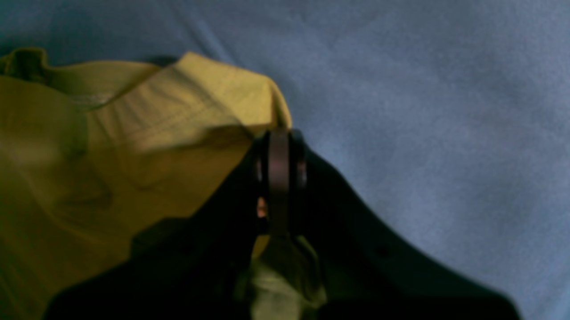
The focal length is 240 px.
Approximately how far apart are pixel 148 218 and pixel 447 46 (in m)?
0.158

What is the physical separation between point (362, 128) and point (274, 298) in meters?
0.092

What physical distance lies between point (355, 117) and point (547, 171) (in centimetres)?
10.0

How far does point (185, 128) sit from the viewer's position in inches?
4.27

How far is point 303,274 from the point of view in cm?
11.4

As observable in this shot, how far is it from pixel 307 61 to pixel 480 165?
9.7 centimetres

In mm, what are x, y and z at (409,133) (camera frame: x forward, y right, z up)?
(115, 59, 13)

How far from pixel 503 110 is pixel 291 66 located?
0.333ft

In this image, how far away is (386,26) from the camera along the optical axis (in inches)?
4.26

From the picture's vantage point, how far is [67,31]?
110mm

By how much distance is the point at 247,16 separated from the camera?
0.108 metres

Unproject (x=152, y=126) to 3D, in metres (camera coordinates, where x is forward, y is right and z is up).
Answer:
(0.108, -0.059, 0.015)

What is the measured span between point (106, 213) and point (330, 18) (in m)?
0.136

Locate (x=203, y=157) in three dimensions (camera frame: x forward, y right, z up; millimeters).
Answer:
(112, -38, 1)

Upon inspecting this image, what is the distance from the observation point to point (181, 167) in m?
0.111

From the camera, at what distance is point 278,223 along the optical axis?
0.098m

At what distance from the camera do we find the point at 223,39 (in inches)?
4.32

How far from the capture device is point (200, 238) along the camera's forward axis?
0.062 metres
